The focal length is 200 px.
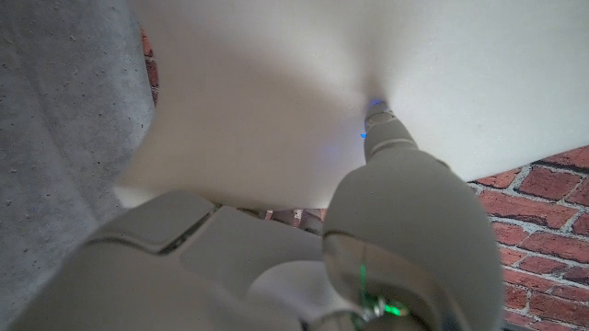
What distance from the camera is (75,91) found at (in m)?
0.43

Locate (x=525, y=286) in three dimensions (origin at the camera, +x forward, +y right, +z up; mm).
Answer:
(559, 620, -287)

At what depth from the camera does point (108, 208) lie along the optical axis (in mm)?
536

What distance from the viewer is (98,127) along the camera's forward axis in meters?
0.48

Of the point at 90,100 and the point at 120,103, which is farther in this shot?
the point at 120,103

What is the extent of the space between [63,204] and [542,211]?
1.03 meters

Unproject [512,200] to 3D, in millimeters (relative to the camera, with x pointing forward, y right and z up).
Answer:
(443, 462, -56)

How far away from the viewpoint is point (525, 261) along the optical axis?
1.695 ft

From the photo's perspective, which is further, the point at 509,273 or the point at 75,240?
the point at 509,273

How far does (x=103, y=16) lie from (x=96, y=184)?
1.159 ft

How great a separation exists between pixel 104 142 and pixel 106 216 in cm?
18.1

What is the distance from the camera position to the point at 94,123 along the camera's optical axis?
0.47m

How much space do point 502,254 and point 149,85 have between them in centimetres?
103.5

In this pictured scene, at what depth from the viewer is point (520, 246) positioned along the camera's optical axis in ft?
1.63

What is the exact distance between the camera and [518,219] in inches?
18.15

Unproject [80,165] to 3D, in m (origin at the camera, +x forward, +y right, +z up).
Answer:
(0.458, -0.488, 0.016)

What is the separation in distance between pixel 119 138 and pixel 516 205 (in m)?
0.96

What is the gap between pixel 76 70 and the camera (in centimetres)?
42.3

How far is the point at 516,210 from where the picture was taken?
0.45 m
